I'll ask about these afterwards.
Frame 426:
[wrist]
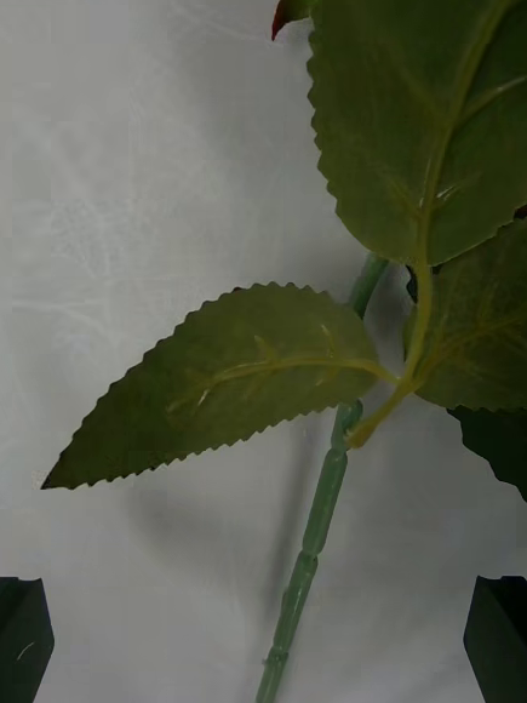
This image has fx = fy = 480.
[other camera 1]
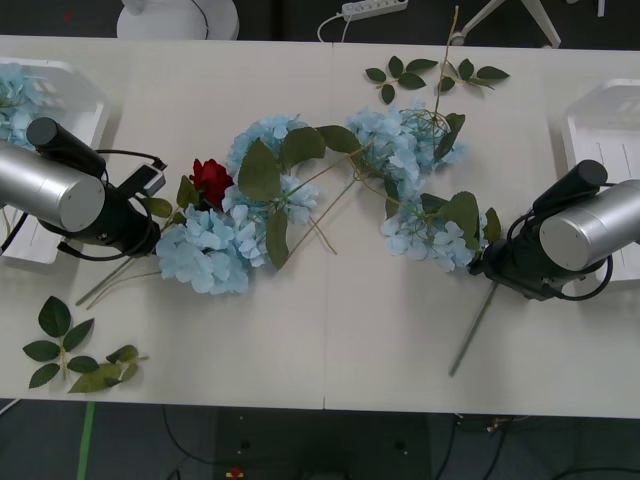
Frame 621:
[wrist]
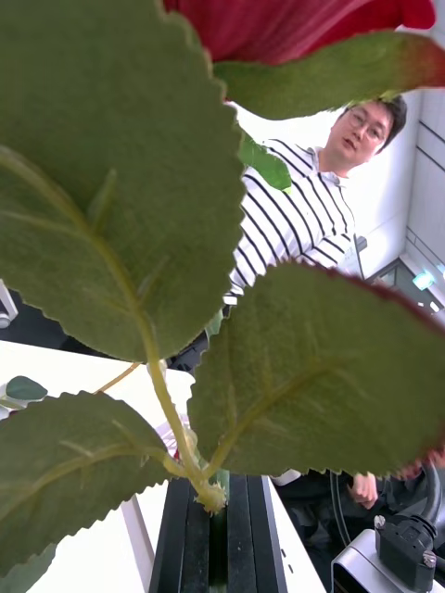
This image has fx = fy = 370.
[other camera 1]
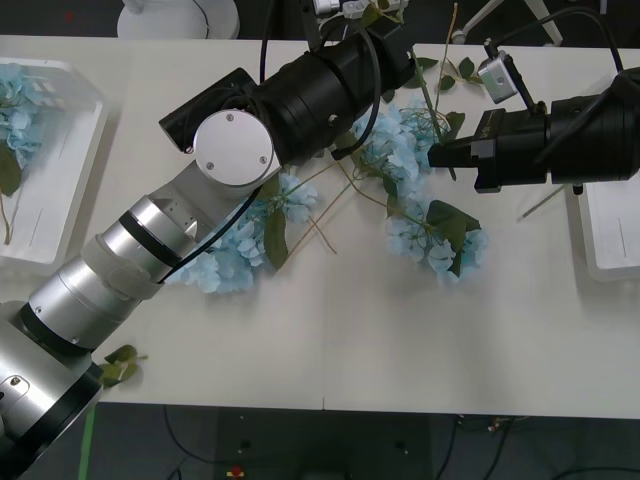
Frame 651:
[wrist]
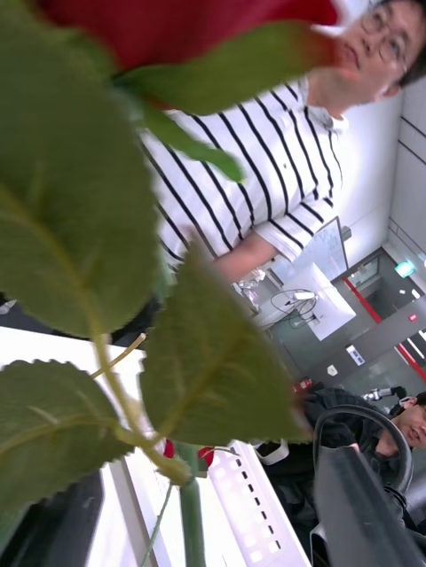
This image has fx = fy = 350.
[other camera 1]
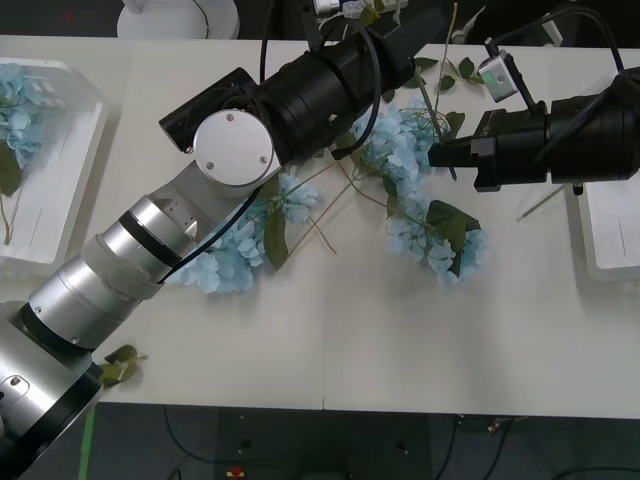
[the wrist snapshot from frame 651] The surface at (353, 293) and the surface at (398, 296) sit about 23.4 in from each other.
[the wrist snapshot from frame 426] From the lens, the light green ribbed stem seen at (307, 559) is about 5.3 in away.
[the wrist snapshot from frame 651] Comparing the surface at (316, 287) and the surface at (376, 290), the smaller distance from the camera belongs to the surface at (316, 287).
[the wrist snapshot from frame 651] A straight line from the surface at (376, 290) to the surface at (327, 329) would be 72.8 in long.
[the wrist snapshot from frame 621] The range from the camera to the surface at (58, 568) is 15.0 in.
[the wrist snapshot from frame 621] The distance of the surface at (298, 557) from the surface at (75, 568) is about 16.1 in.
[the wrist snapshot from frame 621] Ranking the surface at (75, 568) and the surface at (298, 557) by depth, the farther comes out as the surface at (298, 557).
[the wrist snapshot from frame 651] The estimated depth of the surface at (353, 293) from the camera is 194.5 in.
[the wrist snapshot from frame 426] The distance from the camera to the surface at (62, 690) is 6.0 in.
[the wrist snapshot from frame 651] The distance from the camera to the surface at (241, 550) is 25.1 in.
